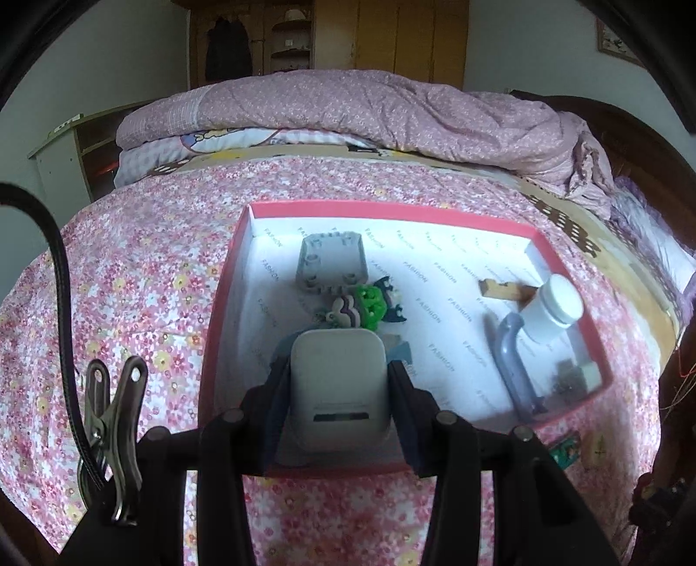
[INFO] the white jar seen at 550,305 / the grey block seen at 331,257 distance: 6.5 inches
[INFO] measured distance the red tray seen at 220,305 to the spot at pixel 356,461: 4.2 inches
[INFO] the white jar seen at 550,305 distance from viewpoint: 5.7 inches
